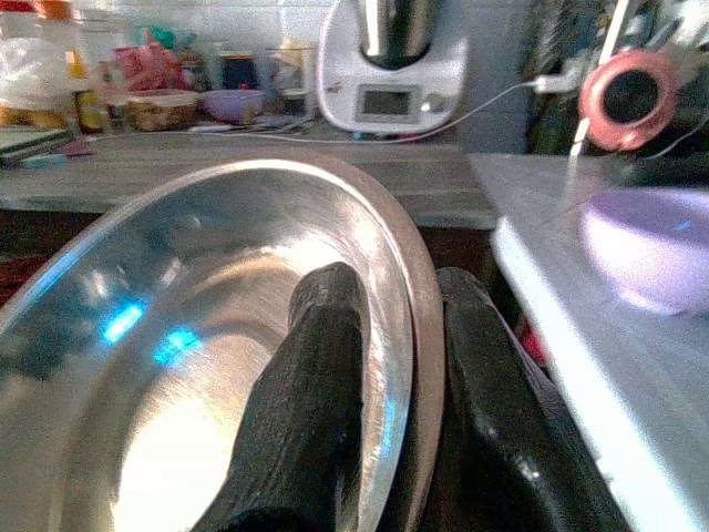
(1) depth from camera for the surface at (448, 98)
Report lengths in inches.
Solution: 30.7 inches
(2) depth from camera for the bowl near (167, 366)
Report lengths in inches.
Solution: 6.3 inches
(3) depth from camera for the surface at (629, 493)
Report lengths in inches.
Solution: 7.9 inches
(4) depth from camera for the surface at (28, 486)
Report lengths in inches.
Solution: 5.4 inches
(5) depth from camera for the surface at (143, 351)
Report lengths in inches.
Solution: 6.5 inches
(6) depth from camera for the surface at (246, 180)
Report lengths in inches.
Solution: 5.7 inches
(7) farther from camera: the surface at (152, 495) or the surface at (373, 245)?
Solution: the surface at (152, 495)
(8) How far apart, point to point, are the bowl near (167, 366) and the surface at (448, 98) in inches?
Solution: 28.9 inches
